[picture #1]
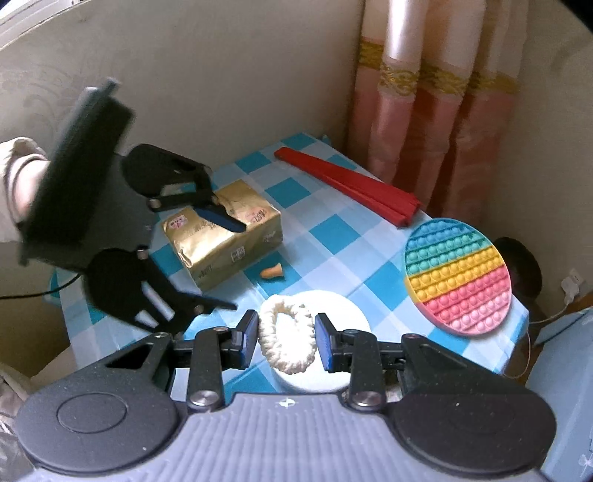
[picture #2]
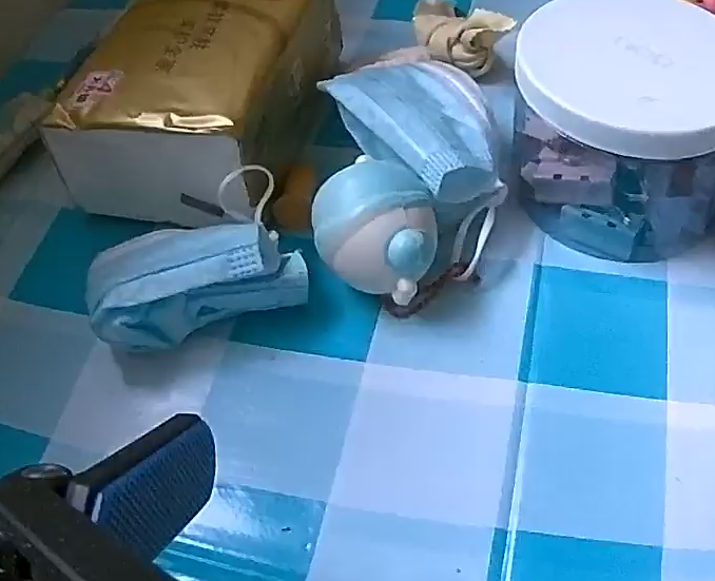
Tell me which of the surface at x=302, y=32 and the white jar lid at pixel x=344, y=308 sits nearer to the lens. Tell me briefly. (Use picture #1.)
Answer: The white jar lid at pixel x=344, y=308 is closest.
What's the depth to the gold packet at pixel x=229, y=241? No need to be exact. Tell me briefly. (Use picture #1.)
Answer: It's about 30 cm away.
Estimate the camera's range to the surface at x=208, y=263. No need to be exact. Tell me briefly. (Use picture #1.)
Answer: Looks like 30 cm.
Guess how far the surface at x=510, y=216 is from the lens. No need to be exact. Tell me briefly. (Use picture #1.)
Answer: 77 cm from the camera.
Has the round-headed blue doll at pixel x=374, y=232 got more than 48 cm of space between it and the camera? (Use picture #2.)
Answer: no
